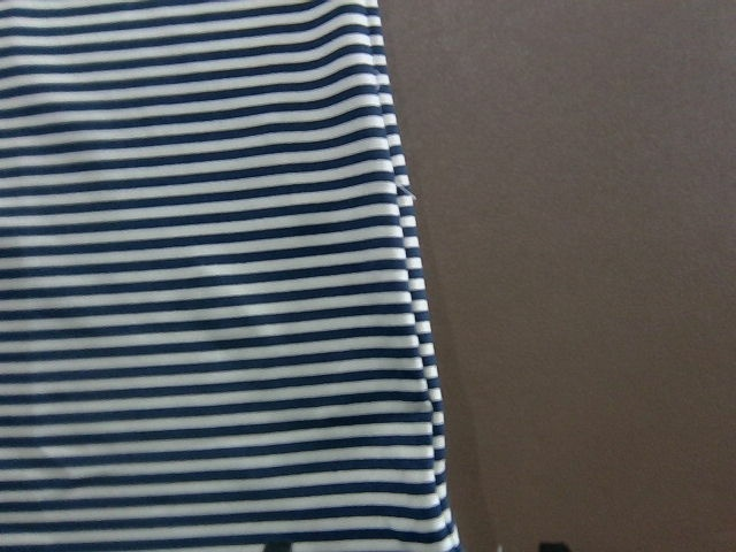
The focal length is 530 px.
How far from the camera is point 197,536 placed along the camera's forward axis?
0.154 meters

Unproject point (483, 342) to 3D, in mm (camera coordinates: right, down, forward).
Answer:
(34, 20, 160)

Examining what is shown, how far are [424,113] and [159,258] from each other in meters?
0.095

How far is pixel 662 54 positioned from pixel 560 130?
1.61 inches

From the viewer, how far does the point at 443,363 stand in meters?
0.159

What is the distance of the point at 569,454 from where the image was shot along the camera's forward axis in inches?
6.15

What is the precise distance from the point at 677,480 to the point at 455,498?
0.214 feet

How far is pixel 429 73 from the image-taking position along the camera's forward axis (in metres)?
0.166

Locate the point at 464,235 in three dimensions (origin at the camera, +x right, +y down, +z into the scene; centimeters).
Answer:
(2.9, -1.2, 16.2)

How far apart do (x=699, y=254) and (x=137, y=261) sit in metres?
0.173

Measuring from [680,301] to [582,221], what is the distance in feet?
0.124

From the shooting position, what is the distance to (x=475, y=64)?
166 millimetres

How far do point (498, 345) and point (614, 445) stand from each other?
4.4cm

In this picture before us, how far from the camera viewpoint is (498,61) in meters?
0.166

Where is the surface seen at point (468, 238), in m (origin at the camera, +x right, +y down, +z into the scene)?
(0.030, -0.011, 0.162)

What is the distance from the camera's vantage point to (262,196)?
167 mm

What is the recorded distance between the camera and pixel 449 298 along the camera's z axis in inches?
6.34

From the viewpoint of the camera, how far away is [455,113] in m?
0.165
